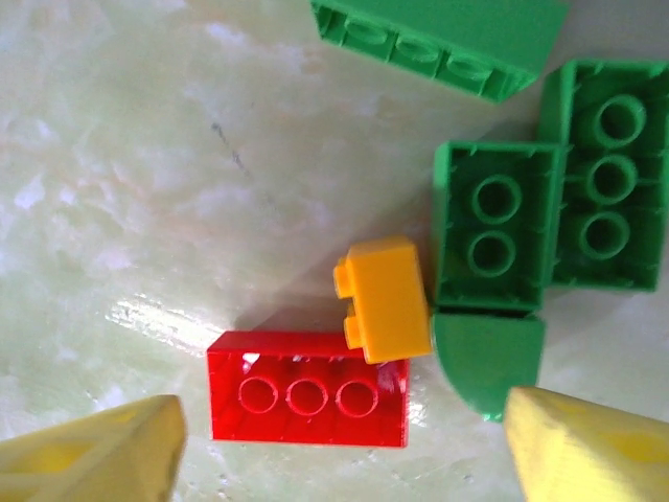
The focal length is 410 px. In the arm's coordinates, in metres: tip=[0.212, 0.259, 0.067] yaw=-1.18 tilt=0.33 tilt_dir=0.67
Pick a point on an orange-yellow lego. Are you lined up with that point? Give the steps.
Orange-yellow lego: pixel (388, 299)
Where the gripper would land: (354, 357)
Error right in the picture ≈ 0.010 m
Error up in the picture ≈ 0.021 m
Picture right, in the arm's axes = (cos(yaw), sin(yaw)) = (cos(-1.18), sin(-1.18)) = (0.381, -0.925)
Picture up, in the arm's axes = (-sin(yaw), cos(yaw)) = (0.925, 0.381)
Move = error right × picture right + error up × picture up = 0.010 × (0.381, -0.925) + 0.021 × (0.925, 0.381) = (0.023, -0.001) m
Goal = tip + move = (0.212, 0.259) + (0.023, -0.001) = (0.235, 0.258) m
Distance to move = √(0.023² + (-0.001)²) = 0.023 m
Lined up (within 0.02 m)? 0.023 ≥ 0.02, so no
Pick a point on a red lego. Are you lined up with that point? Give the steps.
Red lego: pixel (308, 391)
Where the gripper would land: (354, 357)
Error right in the picture ≈ -0.016 m
Error up in the picture ≈ -0.013 m
Picture right, in the arm's axes = (cos(yaw), sin(yaw)) = (cos(-1.18), sin(-1.18)) = (0.381, -0.925)
Picture up, in the arm's axes = (-sin(yaw), cos(yaw)) = (0.925, 0.381)
Move = error right × picture right + error up × picture up = -0.016 × (0.381, -0.925) + (-0.013) × (0.925, 0.381) = (-0.018, 0.010) m
Goal = tip + move = (0.212, 0.259) + (-0.018, 0.010) = (0.194, 0.269) m
Distance to move = √((-0.018)² + 0.010²) = 0.021 m
Lined up (within 0.02 m)? 0.021 ≥ 0.02, so no
